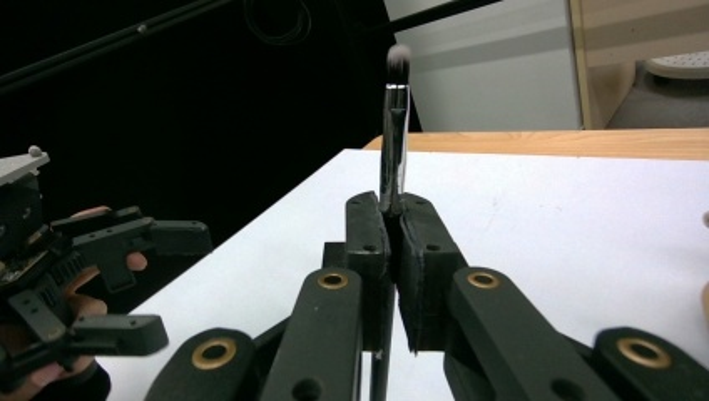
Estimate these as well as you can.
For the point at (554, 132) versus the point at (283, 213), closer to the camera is the point at (554, 132).
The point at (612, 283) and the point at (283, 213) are 1.4 ft apart.
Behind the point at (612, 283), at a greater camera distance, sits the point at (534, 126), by 4.2 ft.
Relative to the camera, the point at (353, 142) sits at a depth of 5.8 ft.
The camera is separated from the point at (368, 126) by 5.5 ft.
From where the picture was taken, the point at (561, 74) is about 4.4 ft away.
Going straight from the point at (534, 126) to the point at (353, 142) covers 2.6 ft.
